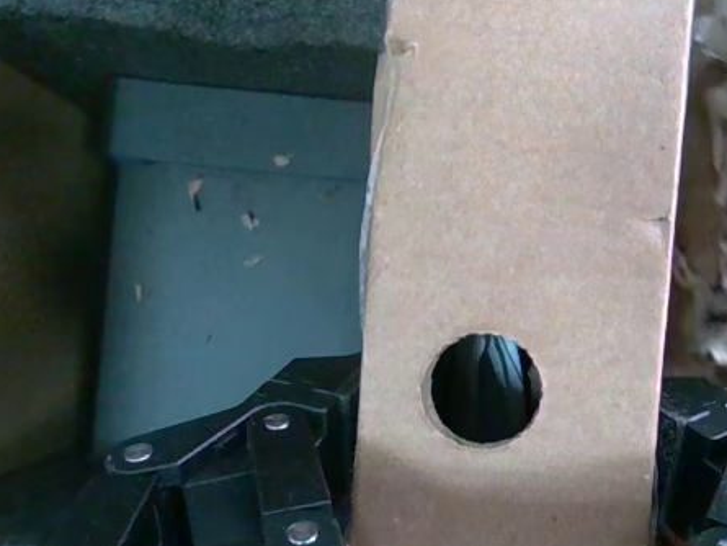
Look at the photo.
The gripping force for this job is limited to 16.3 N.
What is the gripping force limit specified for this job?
The gripping force limit is 16.3 N.

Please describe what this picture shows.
The picture shows a brown cardboard item with a round hole positioned between the black parts of a gripper, with a flat blue-grey surface bearing small pale scraps in the background.

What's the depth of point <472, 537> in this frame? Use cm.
11.8

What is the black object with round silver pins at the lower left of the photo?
It is part of the jointed mechanism of a gripper.

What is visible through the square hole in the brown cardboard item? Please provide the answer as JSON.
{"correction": "The hole in the brown cardboard item is round, not square.", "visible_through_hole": "a dark interior with some bluish, streaked material"}

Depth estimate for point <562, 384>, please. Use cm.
11.5

